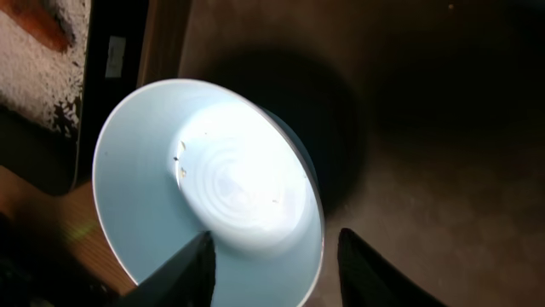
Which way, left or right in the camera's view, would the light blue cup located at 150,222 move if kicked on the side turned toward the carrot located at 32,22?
Right.
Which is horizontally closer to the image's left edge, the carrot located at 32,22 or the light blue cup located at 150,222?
The carrot.
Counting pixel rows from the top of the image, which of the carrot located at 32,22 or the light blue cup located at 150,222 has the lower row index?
The carrot.
